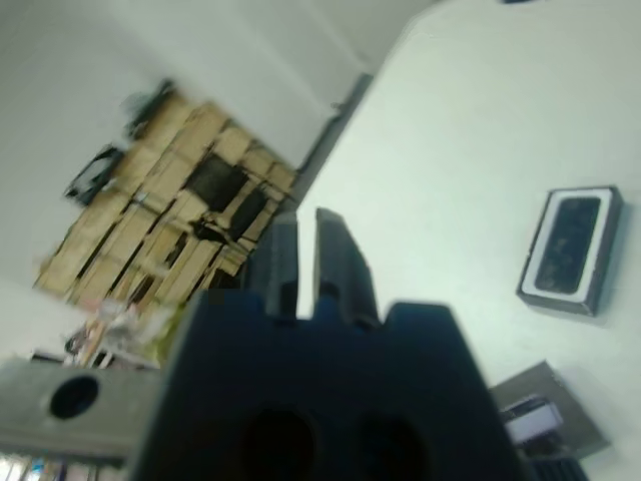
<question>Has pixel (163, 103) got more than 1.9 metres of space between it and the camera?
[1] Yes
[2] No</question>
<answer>1</answer>
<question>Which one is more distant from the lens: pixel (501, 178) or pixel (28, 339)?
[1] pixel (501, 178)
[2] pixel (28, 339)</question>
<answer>2</answer>
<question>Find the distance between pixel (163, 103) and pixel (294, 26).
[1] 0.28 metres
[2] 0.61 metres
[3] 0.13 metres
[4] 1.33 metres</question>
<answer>4</answer>
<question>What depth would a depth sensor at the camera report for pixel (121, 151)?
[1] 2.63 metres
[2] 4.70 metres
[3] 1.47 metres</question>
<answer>1</answer>
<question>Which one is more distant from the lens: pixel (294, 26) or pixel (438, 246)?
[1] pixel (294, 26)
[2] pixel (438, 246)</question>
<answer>1</answer>
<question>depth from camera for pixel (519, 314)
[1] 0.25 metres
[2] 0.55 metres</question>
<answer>1</answer>
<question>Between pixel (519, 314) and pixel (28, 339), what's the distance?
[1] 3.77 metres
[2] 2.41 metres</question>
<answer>1</answer>
